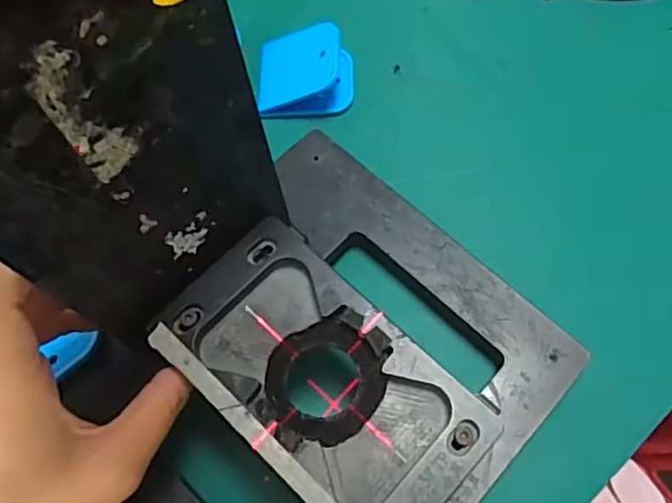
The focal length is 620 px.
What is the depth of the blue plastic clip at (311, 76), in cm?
36.3
